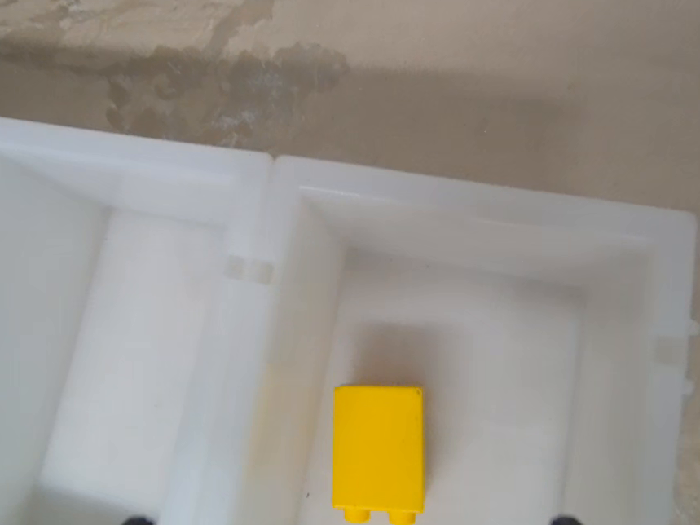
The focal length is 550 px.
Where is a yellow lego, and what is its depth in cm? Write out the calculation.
Location: (378, 415)
Endpoints: (333, 454), (424, 456)
Apparent span = sqrt((424 - 333)**2 + (456 - 454)**2) = 91 px
True span ~ 3.1 cm
Depth = focal length * true span / apparent span = 550 * 3.1 / 91 = 18.7 cm
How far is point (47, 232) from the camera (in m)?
0.231
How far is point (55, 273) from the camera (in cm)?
24.0
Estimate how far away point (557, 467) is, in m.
0.209
